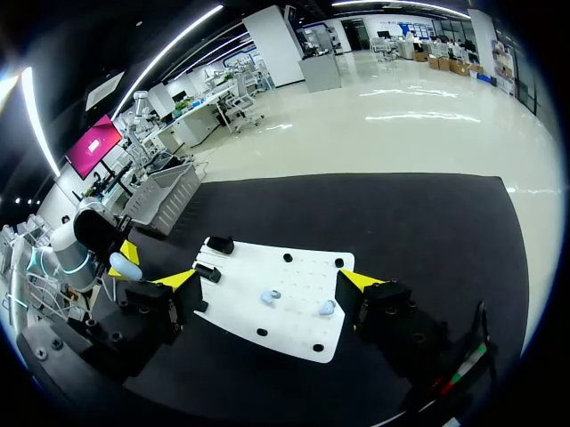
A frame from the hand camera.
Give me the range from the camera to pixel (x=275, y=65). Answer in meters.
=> 3.964 meters
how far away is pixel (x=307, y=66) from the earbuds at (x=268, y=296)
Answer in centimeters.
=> 403.7 centimeters
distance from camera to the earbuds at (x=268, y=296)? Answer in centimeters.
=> 23.5 centimeters
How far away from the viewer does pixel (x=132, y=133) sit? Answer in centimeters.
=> 212.7 centimeters
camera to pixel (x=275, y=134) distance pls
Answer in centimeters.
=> 246.0 centimeters
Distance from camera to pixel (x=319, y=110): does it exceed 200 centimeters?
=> yes
